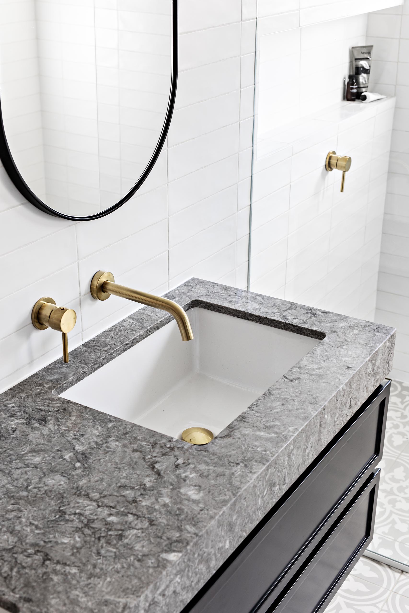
the skincare tube at x=362, y=66 major axis length - 0.12 m
Euclidean distance the bathroom sink at x=193, y=374 to the skincare tube at x=362, y=66 - 0.82 m
